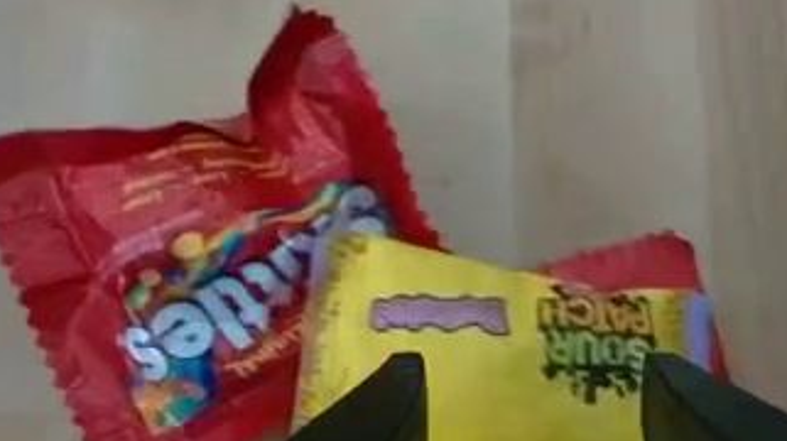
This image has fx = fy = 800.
Moving straight along its axis, the tool tip reaches the level of the yellow packet at pixel (508, 354) after 0.9 inches.
Compared with the fingertips, the yellow packet at pixel (508, 354) sits off to the side by 0.1 inches left.
Horizontally, the red packet at pixel (177, 292) is offset from the gripper to the left.
The remaining forward travel before the fingers are even with the red packet at pixel (177, 292) is 1.3 inches.
